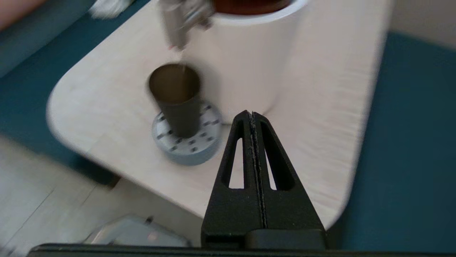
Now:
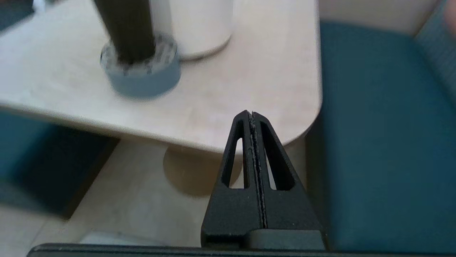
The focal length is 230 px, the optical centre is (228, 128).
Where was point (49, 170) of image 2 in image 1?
hidden
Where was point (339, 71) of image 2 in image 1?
[389, 103]
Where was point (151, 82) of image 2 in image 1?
[194, 156]
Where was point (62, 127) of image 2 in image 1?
hidden
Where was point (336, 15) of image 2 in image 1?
[407, 25]
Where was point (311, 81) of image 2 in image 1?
[344, 172]
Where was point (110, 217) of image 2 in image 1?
[144, 195]
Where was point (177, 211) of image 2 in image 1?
hidden
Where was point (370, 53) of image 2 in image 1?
[433, 84]
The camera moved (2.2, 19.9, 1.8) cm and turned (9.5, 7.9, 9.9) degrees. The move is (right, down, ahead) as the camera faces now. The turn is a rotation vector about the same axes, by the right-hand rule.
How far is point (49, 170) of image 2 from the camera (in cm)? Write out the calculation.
Same point in image 1: hidden, so can't triangulate
Depth: about 76.1 cm
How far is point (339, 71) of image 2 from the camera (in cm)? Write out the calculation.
Same point in image 1: (389, 103)
Lens distortion: small
Corrected for the turn = (389, 103) rotated by (-9.5, -7.9, -9.9) degrees = (341, 119)
Disparity in y = 119 - 71 = 48 px
Pixels from centre = 119 - 128 = -9 px
Depth = (focal length * move down - pixels from centre * move ahead) / disparity = (230 * 19.9 - (-9) * 1.8) / 48 = (4577 - (-16.2)) / 48 = 4593.2 / 48 = 95.7 cm
